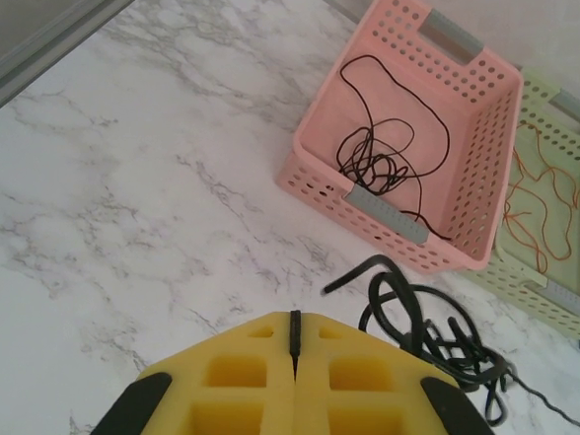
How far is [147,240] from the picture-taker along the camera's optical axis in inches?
13.10

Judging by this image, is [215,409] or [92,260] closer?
[215,409]

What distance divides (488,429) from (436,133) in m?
0.494

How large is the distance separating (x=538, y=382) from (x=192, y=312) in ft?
1.263

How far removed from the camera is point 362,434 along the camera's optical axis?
61 millimetres

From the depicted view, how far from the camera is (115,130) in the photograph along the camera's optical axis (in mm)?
358

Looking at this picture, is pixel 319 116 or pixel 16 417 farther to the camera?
pixel 319 116

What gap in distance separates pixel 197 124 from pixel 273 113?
0.087m

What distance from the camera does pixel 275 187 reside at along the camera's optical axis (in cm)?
39.4

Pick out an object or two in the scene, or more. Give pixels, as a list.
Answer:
- black knot (422, 325)

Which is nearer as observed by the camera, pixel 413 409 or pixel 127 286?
pixel 413 409

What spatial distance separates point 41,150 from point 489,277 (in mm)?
454

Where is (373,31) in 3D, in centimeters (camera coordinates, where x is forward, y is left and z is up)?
(49.6, -10.8, 24.2)

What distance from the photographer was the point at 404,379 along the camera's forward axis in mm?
64

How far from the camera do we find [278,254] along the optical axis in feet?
1.214

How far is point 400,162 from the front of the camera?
46.1cm

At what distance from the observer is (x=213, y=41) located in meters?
0.435

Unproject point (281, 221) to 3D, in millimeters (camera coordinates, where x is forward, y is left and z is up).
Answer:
(383, 8, -4)
